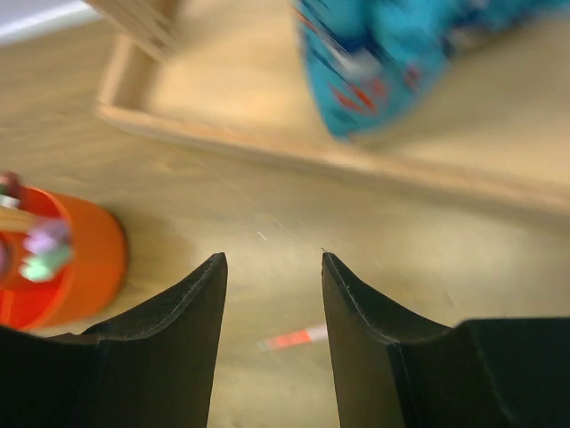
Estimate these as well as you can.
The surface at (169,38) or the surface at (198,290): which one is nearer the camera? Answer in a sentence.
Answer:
The surface at (198,290) sits closer.
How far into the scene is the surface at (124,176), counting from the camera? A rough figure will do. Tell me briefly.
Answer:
Estimated at 45 centimeters.
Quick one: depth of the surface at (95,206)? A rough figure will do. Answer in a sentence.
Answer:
It's about 40 centimeters away.
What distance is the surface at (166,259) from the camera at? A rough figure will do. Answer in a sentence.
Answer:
It's about 41 centimeters away.
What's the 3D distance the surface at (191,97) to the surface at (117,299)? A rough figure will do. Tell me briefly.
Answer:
Roughly 26 centimeters.
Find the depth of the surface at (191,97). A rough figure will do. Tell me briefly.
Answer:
Depth: 43 centimeters.
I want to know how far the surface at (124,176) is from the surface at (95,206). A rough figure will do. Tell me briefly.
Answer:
Approximately 7 centimeters.
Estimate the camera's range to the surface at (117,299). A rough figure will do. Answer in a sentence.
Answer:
It's about 42 centimeters away.
